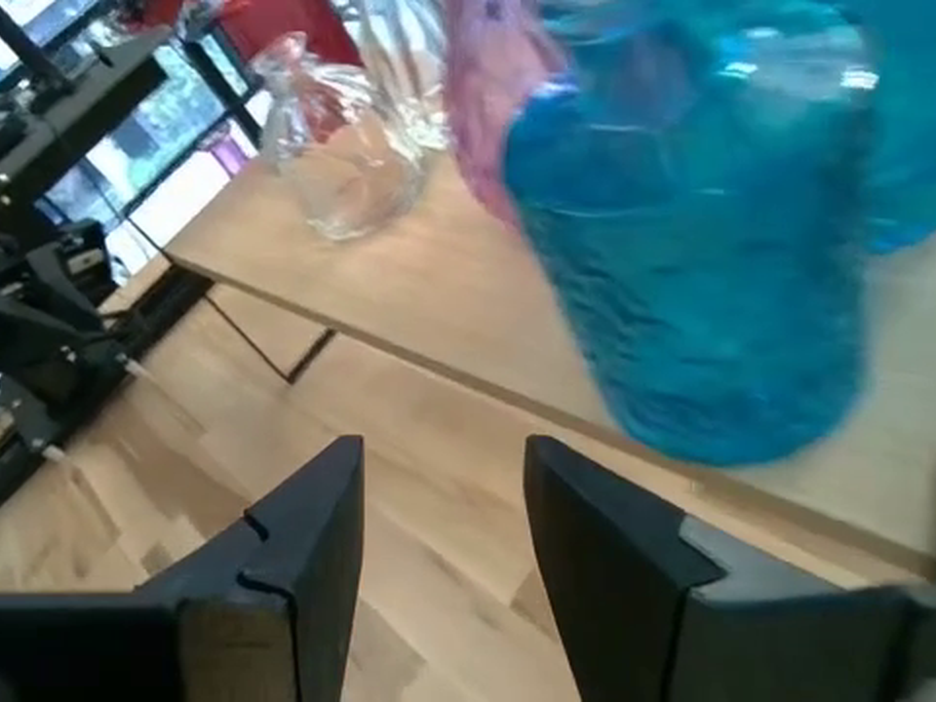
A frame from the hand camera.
The approach depth from the fingertips to the blue vase @ column 685, row 156 is about 1.1 centimeters.
Centering the claw on the blue vase @ column 685, row 156 means moving it 3.6 centimeters to the right and 4.9 centimeters up.
